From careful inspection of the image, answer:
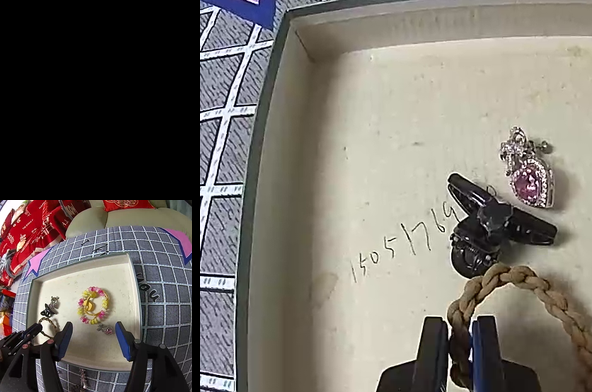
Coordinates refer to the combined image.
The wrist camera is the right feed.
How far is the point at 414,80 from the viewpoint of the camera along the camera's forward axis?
0.635 ft

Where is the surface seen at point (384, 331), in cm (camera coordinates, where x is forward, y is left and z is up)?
(15.3, 0.5, -4.9)

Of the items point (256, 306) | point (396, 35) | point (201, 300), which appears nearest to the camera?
point (256, 306)

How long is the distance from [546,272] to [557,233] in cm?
1.6

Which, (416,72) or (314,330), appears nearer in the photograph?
(314,330)

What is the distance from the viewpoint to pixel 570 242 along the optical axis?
0.500 ft

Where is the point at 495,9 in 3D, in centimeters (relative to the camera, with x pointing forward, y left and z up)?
(18.0, -4.2, 8.5)

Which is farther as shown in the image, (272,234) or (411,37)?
(411,37)

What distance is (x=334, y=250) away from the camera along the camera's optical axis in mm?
169

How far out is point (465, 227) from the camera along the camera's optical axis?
0.488 ft

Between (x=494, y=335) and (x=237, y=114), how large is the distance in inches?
6.62

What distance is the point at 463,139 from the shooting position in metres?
0.177

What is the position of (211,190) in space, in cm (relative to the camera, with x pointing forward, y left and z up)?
(19.5, 8.9, 0.3)

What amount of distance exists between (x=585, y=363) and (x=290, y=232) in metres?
0.121

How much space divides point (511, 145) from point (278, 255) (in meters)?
0.099

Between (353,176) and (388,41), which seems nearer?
(353,176)

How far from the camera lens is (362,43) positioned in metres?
0.202

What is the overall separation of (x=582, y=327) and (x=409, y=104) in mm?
116

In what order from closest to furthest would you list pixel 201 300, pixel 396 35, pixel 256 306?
pixel 256 306 < pixel 201 300 < pixel 396 35

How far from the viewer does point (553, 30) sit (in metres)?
0.189

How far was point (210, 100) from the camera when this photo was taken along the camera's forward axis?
218 mm

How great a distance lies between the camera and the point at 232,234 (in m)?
0.184

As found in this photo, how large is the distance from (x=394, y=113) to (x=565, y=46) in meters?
0.088
